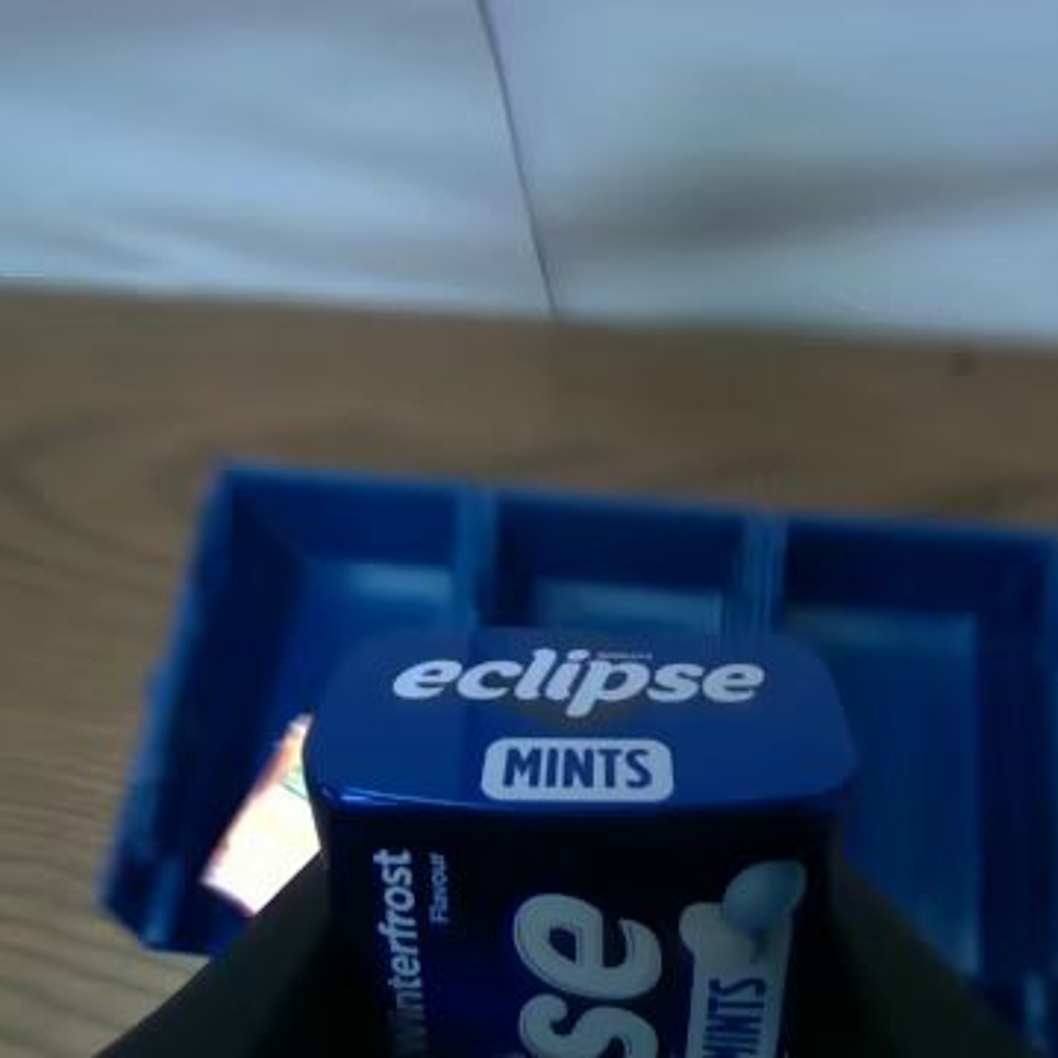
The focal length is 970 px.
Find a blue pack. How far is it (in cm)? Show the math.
Position in the image: (580, 783)
Edges: (324, 843), (830, 843)
Size in pixels = 830 - 324 = 506 px
True size ~ 3.3 cm
Distance = focal length * true size / size in pixels = 970 * 3.3 / 506 = 6.3 cm
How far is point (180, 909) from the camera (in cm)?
32.6
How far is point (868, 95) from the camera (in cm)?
29.6
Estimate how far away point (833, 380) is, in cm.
43.9
